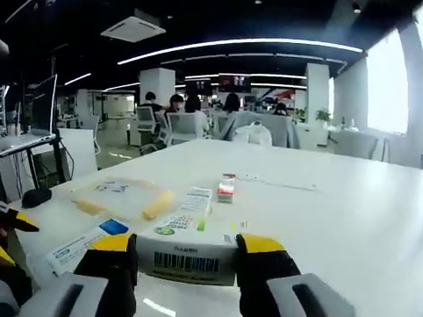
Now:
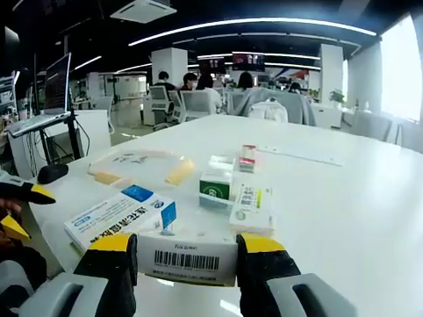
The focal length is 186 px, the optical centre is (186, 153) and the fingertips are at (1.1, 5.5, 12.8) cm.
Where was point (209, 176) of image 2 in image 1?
[186, 208]
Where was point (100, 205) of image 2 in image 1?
[79, 238]
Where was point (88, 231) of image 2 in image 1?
[67, 263]
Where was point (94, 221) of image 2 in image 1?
[73, 255]
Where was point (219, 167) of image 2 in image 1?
[198, 198]
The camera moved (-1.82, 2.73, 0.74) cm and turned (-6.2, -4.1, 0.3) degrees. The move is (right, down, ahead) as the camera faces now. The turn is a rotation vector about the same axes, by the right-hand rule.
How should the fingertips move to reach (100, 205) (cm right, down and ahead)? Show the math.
Same point in image 1: (79, 238)
Lens distortion: too large to triangulate
Depth by eye ~ 21.4 cm
Right of the camera ~ -11.1 cm
Down from the camera ~ 6.6 cm
From the fingertips = (right, down, depth) - fingertips = (-11.1, 6.6, 21.4) - (1.1, 5.5, 12.8) = (-12.2, 1.1, 8.6) cm
Between the fingers? no
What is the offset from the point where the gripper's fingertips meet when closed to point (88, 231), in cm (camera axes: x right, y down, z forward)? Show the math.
Same point in image 1: (67, 263)
Lens distortion: too large to triangulate
Depth by eye ~ 16.8 cm
Right of the camera ~ -10.7 cm
Down from the camera ~ 8.4 cm
From the fingertips = (right, down, depth) - fingertips = (-10.7, 8.4, 16.8) - (1.1, 5.5, 12.8) = (-11.8, 2.9, 4.0) cm
Between the fingers? no
